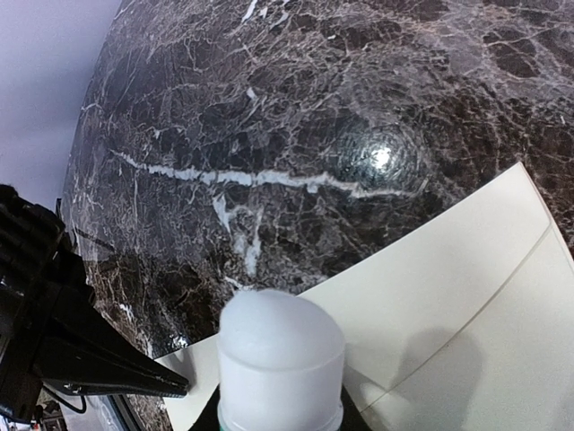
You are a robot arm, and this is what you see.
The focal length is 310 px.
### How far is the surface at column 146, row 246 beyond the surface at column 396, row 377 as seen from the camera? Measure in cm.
11.2 cm

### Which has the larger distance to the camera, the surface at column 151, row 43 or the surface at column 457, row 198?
the surface at column 151, row 43

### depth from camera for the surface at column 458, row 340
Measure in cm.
6.9 cm

